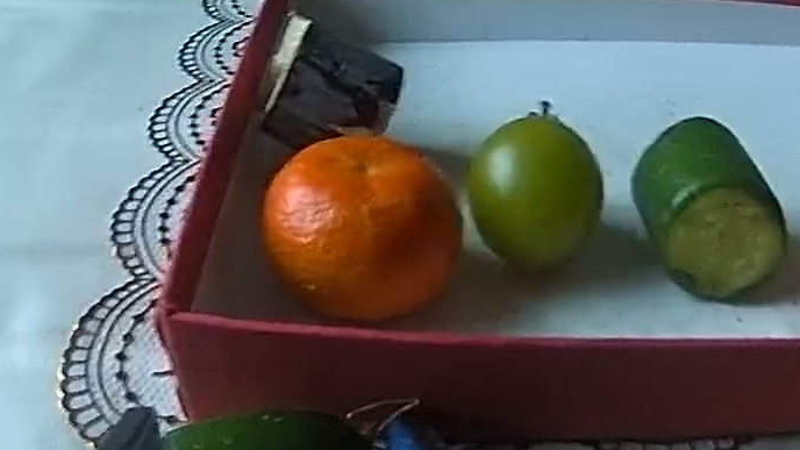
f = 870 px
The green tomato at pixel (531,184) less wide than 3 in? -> yes
